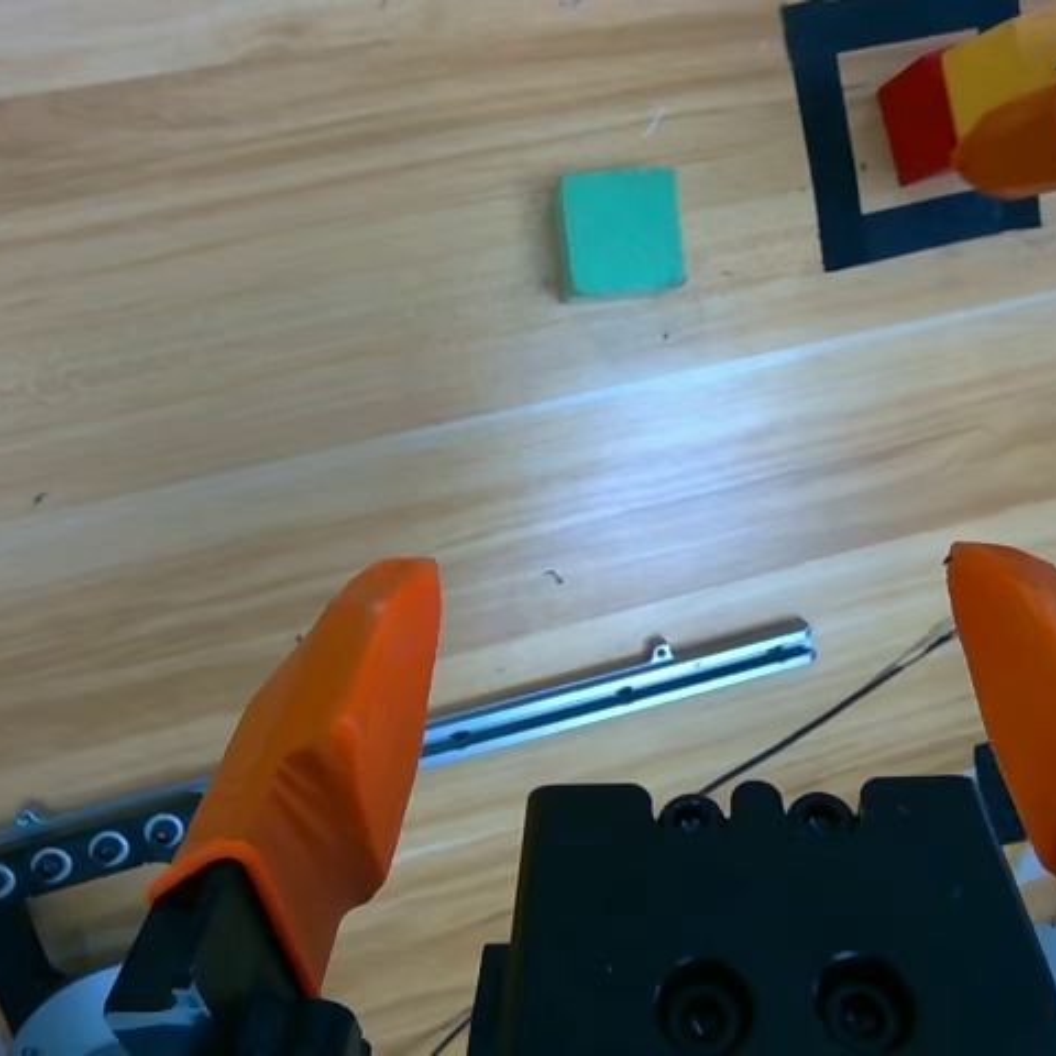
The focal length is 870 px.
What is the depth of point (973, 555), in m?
0.13
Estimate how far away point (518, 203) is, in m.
0.33
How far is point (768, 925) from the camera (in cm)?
6.5
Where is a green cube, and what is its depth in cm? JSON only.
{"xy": [617, 232], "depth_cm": 29.8}
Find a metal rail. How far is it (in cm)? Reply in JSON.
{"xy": [617, 685], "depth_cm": 36.0}
